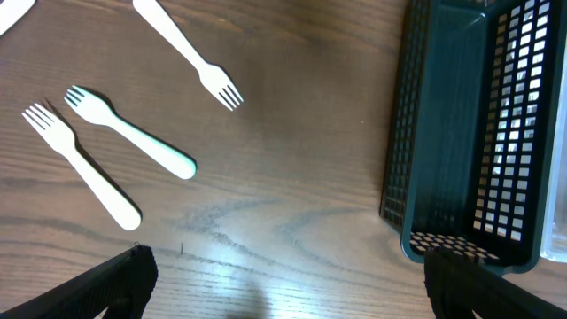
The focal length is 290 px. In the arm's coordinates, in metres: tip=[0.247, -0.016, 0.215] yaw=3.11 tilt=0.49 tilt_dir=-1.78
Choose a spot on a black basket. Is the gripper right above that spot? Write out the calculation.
Black basket: pixel (483, 52)
Where the gripper would land: (265, 195)
Gap right in the image ≈ 0.256 m
Gap up in the image ≈ 0.169 m
Image right, in the arm's axes = (cos(yaw), sin(yaw)) = (cos(3.11), sin(3.11)) = (-1.000, 0.032)
Image up, in the arm's axes = (-sin(yaw), cos(yaw)) = (-0.032, -1.000)
Move = gap right × image right + gap up × image up = 0.256 × (-1.000, 0.032) + 0.169 × (-0.032, -1.000) = (-0.261, -0.161) m
New position = tip + move = (0.247, -0.016) + (-0.261, -0.161) = (-0.014, -0.177) m
Distance to move = √((-0.261)² + (-0.161)²) = 0.307 m
Lined up (within 0.02 m)? 0.307 ≥ 0.02, so no
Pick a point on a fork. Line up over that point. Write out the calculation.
Fork: pixel (58, 134)
Where the gripper would land: (265, 195)
Gap right in the image ≈ -0.221 m
Gap up in the image ≈ 0.064 m
Image right, in the arm's axes = (cos(yaw), sin(yaw)) = (cos(3.11), sin(3.11)) = (-1.000, 0.032)
Image up, in the arm's axes = (-sin(yaw), cos(yaw)) = (-0.032, -1.000)
Move = gap right × image right + gap up × image up = -0.221 × (-1.000, 0.032) + 0.064 × (-0.032, -1.000) = (0.219, -0.071) m
New position = tip + move = (0.247, -0.016) + (0.219, -0.071) = (0.466, -0.087) m
Distance to move = √(0.219² + (-0.071)²) = 0.230 m
Lined up before the move (within 0.02 m)? 0.230 ≥ 0.02, so no
